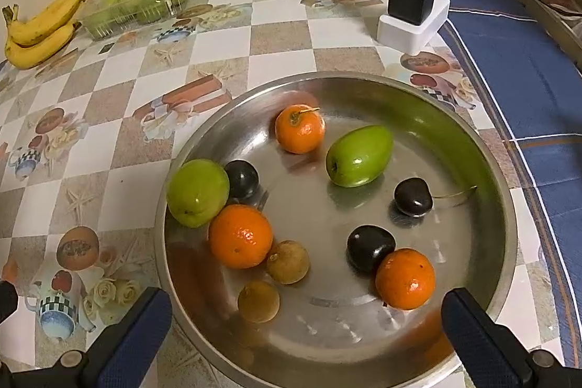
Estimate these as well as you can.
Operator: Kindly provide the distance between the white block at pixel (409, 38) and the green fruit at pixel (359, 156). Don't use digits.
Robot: Seven inches
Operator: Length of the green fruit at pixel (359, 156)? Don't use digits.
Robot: Two inches
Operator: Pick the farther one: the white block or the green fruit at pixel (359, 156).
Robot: The white block
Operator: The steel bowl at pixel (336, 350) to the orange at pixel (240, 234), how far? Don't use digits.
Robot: Four inches
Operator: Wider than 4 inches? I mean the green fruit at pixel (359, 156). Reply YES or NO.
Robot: NO
